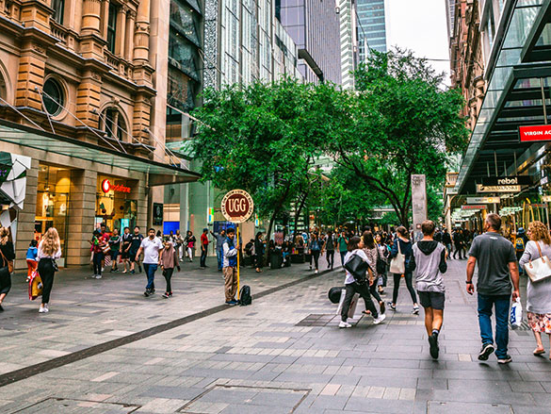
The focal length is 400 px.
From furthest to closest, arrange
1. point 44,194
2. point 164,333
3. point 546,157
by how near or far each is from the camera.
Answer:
point 44,194
point 546,157
point 164,333

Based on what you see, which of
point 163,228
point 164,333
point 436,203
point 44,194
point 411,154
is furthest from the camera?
point 436,203

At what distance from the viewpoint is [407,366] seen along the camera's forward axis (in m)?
4.67

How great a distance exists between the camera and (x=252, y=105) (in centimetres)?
1974

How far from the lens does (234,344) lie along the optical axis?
6304mm

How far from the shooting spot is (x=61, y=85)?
21426 mm

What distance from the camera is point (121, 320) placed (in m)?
8.68

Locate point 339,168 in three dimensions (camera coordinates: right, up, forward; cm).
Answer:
(379, 224, 2284)

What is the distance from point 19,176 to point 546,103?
2004 centimetres

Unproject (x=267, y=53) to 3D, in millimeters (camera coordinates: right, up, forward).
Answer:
(-597, 17859, 47313)

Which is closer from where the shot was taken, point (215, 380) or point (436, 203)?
point (215, 380)

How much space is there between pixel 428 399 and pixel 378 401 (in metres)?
0.48

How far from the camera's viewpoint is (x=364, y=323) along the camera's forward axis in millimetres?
7390

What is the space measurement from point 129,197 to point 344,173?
1248 centimetres

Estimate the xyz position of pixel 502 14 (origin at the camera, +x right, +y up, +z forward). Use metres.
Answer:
(5.15, 4.38, 8.37)

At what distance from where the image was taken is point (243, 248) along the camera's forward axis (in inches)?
990

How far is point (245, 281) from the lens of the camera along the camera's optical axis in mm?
15300

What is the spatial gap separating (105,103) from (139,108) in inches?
98.8

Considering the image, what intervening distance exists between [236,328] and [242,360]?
2.14 meters

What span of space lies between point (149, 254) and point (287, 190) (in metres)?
9.88

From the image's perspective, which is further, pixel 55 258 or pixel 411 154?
pixel 411 154

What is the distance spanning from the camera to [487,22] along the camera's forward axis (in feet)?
60.3

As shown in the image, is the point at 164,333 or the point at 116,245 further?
the point at 116,245
